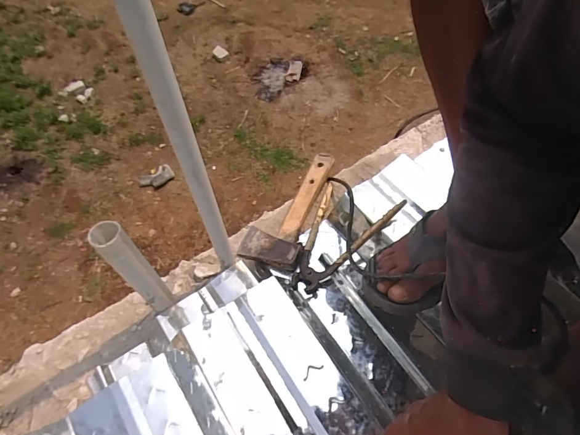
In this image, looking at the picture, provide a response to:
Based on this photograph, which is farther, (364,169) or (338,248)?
(364,169)

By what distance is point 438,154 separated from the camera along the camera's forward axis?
0.691m

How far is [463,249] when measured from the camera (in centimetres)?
28.6

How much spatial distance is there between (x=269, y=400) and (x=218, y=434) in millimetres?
68

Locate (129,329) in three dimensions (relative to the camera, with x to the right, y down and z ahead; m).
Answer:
(-0.234, 0.164, 0.534)

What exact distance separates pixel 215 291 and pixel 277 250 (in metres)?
0.111

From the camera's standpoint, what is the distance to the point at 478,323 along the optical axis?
272 millimetres

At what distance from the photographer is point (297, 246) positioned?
56.5cm

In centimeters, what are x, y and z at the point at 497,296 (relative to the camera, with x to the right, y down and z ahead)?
(15.2, 5.8, 26.9)

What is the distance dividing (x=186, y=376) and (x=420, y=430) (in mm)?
288

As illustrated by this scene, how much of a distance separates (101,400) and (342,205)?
0.431 m

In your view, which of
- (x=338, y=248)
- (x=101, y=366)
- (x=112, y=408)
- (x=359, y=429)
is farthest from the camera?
(x=338, y=248)

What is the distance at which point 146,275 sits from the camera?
1.403ft

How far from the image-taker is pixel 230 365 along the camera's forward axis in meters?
0.447

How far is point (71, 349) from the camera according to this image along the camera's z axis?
517 mm

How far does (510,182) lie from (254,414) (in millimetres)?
356

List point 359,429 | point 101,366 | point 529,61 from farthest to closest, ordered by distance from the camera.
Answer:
point 101,366
point 359,429
point 529,61

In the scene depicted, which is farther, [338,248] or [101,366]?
[338,248]

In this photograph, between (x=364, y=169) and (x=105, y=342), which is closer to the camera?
(x=105, y=342)

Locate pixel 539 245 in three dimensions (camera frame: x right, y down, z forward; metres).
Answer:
(0.177, 0.020, 0.261)

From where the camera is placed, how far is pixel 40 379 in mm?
493

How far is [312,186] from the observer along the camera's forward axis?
2.068 feet

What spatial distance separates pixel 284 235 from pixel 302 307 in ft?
0.386
